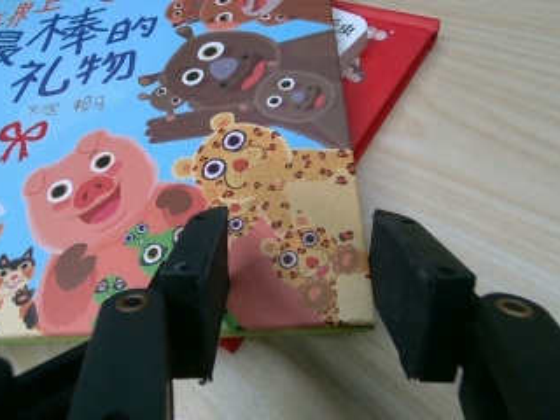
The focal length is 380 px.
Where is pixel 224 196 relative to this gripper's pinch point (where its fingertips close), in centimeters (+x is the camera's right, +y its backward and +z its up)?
(-2.0, 0.0, 1.0)

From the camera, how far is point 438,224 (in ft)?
0.464

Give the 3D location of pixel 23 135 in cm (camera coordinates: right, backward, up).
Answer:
(-11.0, -15.7, 3.2)

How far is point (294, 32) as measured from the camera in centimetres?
15.9

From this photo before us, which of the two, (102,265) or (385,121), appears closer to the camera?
(102,265)

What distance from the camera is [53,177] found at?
0.455ft

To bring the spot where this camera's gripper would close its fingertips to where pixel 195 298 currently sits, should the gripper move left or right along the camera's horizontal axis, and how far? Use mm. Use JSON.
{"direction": "left", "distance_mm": 19}

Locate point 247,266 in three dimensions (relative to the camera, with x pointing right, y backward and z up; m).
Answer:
(-0.008, -0.097, -0.015)

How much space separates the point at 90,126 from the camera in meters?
0.152

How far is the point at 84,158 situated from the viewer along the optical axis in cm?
14.0

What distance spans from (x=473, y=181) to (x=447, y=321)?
3.84 inches

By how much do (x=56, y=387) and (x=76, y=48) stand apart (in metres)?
0.174

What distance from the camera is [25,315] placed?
10.5cm

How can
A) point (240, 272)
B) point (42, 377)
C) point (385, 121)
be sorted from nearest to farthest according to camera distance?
1. point (42, 377)
2. point (240, 272)
3. point (385, 121)

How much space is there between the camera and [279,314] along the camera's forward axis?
9.1 centimetres

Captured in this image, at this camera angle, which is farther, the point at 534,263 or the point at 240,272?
the point at 534,263

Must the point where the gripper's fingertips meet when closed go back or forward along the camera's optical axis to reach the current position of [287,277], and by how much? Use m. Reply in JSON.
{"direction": "back", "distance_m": 0.018}

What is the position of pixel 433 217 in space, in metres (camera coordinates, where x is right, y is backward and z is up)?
(0.056, -0.143, -0.003)

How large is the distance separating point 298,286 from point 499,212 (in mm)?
90

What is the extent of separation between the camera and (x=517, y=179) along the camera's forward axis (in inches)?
5.73

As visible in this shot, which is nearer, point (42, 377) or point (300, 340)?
point (42, 377)

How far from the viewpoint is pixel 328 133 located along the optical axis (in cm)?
12.1

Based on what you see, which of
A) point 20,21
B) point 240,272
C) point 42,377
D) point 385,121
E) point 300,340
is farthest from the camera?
point 20,21

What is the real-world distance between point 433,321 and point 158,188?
0.090m

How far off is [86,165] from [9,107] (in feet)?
0.212

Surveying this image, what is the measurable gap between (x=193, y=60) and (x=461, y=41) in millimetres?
129

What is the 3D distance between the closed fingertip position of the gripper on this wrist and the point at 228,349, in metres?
0.047
